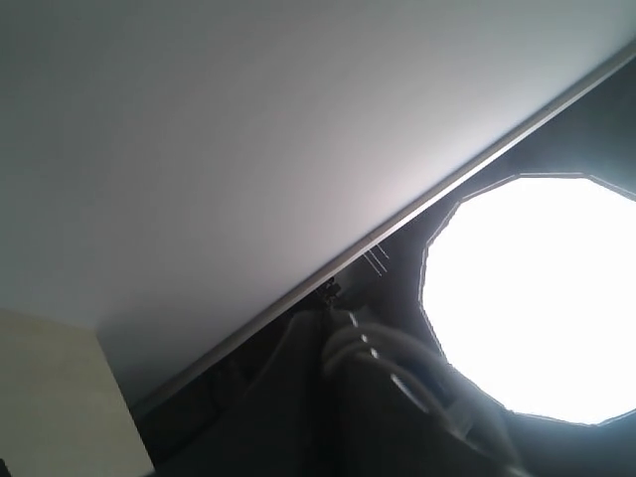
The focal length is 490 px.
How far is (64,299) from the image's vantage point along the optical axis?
0.892 m

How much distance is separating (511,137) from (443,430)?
145.8cm

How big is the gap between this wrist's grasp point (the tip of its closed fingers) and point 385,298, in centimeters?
354.4

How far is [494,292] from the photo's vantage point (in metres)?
1.395

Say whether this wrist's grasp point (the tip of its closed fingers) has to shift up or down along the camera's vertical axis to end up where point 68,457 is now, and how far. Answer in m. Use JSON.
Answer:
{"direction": "down", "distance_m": 0.329}

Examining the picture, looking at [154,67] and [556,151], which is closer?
[154,67]

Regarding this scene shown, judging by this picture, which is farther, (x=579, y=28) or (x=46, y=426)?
(x=579, y=28)

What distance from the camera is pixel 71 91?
0.593 metres

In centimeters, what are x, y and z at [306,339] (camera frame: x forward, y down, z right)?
(9.9, 2.5, -0.2)

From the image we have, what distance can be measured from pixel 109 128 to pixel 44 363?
44.3 centimetres

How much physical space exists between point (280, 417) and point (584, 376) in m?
1.374

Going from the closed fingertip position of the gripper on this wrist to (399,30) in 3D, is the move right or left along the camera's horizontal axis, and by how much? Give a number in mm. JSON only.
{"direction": "right", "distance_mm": 140}

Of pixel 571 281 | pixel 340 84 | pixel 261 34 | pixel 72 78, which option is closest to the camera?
pixel 72 78

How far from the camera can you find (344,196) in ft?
3.832

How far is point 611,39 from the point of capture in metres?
1.324

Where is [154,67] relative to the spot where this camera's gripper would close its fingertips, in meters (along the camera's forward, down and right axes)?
(0.510, -0.223, -0.208)

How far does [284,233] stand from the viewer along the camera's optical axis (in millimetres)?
1144

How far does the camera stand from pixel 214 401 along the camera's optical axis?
348.0 cm

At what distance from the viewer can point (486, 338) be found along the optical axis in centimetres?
137.8

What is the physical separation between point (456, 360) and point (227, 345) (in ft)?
2.172

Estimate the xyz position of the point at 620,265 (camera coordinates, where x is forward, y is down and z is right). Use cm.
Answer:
(122.9, 12.3, 75.6)

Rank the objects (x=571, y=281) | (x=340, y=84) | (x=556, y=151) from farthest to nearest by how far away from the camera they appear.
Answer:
(x=556, y=151) → (x=571, y=281) → (x=340, y=84)

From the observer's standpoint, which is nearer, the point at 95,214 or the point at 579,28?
the point at 95,214

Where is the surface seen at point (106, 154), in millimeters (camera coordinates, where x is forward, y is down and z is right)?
(693, -87, -295)

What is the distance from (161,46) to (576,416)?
124.1cm

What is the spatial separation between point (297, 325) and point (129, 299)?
98.8cm

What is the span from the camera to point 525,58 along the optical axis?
1141 millimetres
